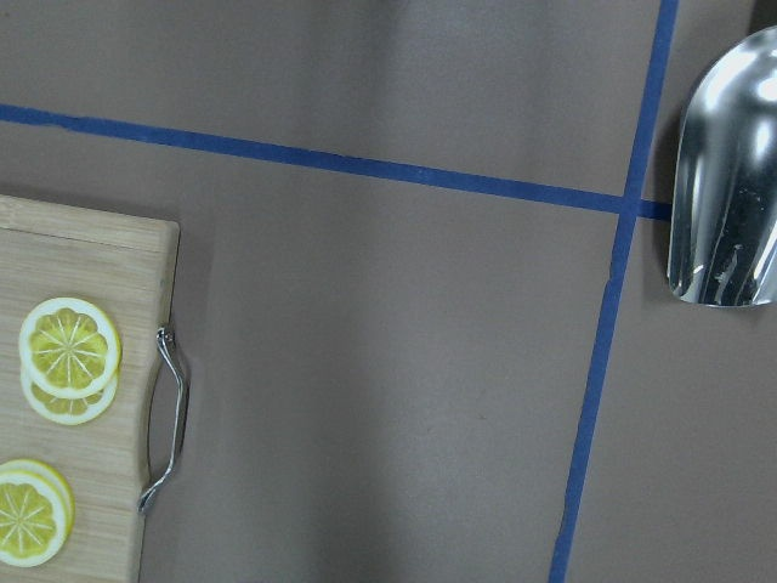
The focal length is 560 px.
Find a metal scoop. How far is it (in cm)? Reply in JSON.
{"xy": [730, 193], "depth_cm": 30.5}
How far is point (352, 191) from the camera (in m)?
0.332
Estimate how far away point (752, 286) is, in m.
0.315
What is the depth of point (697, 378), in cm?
33.4
